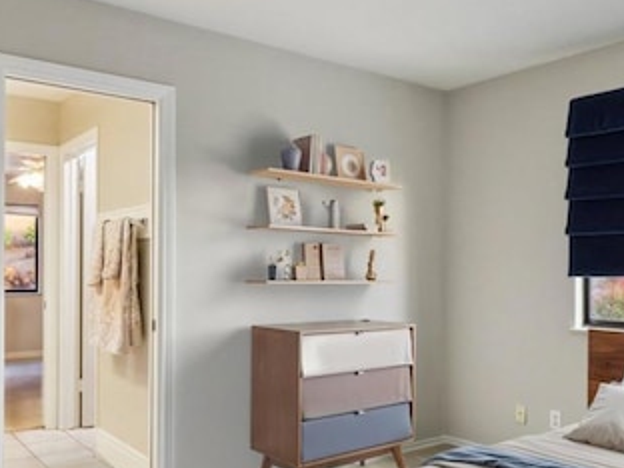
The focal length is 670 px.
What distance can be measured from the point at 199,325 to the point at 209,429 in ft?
1.93

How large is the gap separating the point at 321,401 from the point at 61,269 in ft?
9.14

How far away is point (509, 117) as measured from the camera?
4.59 meters

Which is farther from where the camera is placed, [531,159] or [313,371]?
[531,159]

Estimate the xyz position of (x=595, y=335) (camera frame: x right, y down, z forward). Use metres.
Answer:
(1.65, 0.60, 3.88)

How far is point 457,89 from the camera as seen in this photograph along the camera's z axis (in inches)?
195

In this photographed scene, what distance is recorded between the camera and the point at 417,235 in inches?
189

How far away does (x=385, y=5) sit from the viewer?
346cm

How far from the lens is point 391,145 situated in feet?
15.3

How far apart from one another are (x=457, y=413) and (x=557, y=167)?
1860mm

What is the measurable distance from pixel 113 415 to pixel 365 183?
2.26 metres

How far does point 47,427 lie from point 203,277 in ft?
8.25

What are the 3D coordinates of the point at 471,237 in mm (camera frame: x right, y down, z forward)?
(1129, 31, 4776)

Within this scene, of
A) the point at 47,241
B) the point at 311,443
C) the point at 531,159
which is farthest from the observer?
the point at 47,241

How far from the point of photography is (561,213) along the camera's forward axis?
423 centimetres

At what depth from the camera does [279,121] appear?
160 inches

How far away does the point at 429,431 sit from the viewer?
4778 mm

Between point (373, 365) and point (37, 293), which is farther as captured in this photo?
point (37, 293)

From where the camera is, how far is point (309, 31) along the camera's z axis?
381 cm

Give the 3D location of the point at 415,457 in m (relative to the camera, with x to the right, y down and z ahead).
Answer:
(0.71, 1.54, 4.50)

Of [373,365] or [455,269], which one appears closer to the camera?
[373,365]

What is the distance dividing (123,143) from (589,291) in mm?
3144

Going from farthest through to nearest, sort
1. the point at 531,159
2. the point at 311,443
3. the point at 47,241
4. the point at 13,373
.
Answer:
the point at 13,373 → the point at 47,241 → the point at 531,159 → the point at 311,443
